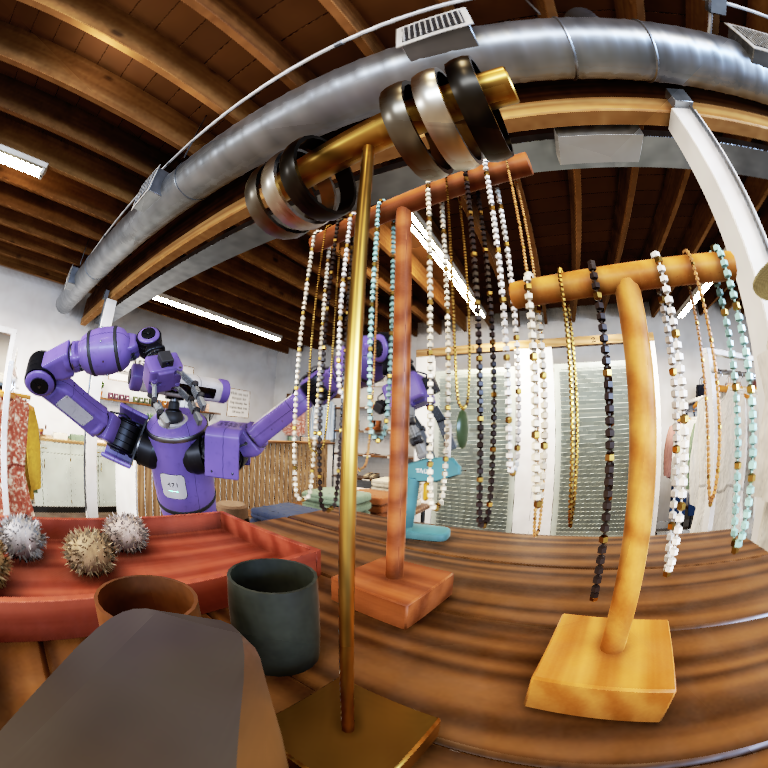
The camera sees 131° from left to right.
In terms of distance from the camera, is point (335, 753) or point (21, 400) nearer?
point (335, 753)

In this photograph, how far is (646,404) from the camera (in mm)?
183

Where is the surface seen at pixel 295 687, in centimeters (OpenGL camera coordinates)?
(-6.9, -23.7, -18.0)

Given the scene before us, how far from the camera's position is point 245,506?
1.573m

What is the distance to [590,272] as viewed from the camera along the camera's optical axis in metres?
0.218

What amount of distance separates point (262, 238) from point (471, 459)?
2820mm

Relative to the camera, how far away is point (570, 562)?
0.432 m

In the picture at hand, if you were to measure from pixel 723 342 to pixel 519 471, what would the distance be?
364.4 centimetres

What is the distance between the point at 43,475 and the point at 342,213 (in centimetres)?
465.1

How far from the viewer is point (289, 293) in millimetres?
3929

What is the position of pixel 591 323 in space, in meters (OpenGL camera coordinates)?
(2.870, 0.837, -3.985)

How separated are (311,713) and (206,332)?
6109mm

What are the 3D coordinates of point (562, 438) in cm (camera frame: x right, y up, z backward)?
(174.6, -53.3, -294.0)

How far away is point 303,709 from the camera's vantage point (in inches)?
5.47

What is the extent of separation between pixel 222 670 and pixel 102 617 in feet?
0.484

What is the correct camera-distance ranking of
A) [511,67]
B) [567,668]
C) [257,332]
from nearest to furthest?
1. [567,668]
2. [511,67]
3. [257,332]

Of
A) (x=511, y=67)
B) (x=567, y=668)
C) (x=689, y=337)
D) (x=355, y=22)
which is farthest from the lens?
(x=689, y=337)

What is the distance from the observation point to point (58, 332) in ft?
9.761

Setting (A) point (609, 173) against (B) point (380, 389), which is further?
(B) point (380, 389)

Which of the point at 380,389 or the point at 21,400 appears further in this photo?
the point at 380,389

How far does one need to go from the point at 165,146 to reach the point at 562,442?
4.164 metres

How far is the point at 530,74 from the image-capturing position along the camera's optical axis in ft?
2.522

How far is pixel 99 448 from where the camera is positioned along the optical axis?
310.5cm
